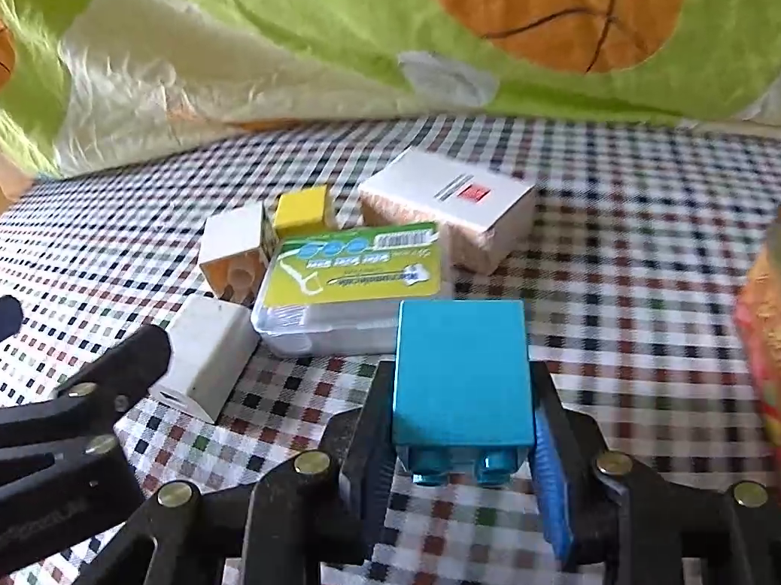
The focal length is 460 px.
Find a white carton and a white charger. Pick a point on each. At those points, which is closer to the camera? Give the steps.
White carton: at (448, 210), depth ≈ 20.1 cm
White charger: at (204, 353), depth ≈ 15.6 cm
Compare the depths: 15.6 < 20.1
Answer: white charger
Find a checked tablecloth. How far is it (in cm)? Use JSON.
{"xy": [633, 264], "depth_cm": 20.3}
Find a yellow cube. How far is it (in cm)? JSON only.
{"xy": [302, 210], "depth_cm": 20.8}
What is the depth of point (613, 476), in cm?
7.3
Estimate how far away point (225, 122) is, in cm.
32.2
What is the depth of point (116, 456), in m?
0.073
